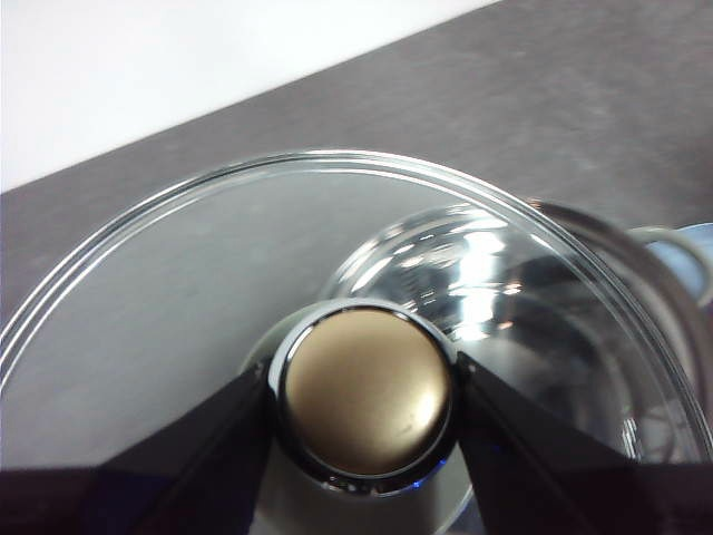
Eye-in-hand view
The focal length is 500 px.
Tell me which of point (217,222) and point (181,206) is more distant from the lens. point (217,222)
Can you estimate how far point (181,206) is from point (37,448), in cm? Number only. 42
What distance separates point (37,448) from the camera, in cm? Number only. 47
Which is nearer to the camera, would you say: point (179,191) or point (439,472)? point (439,472)
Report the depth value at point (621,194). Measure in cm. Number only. 53
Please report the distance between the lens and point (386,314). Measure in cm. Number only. 12
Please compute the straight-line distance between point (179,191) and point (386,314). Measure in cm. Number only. 9
